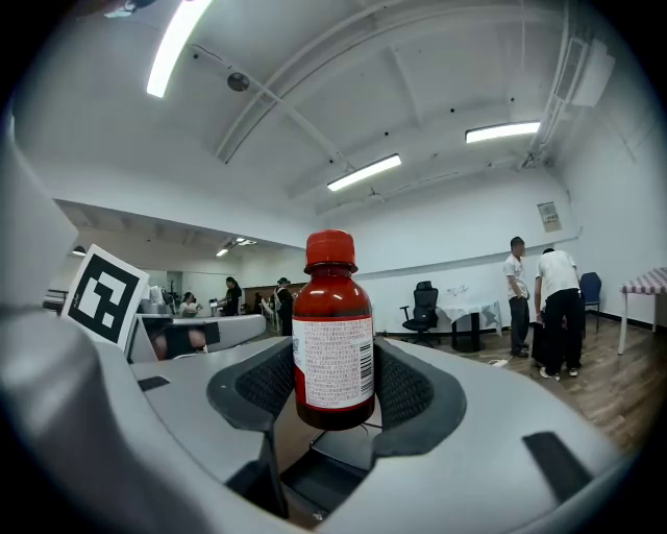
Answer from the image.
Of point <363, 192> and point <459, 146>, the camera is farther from point <363, 192>.
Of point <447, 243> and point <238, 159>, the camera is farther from point <447, 243>.
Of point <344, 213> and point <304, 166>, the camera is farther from point <344, 213>.
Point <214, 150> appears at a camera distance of 2.26 m.
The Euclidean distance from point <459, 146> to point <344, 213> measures 3.33 m.
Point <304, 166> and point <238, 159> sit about 1.38 m from each other.
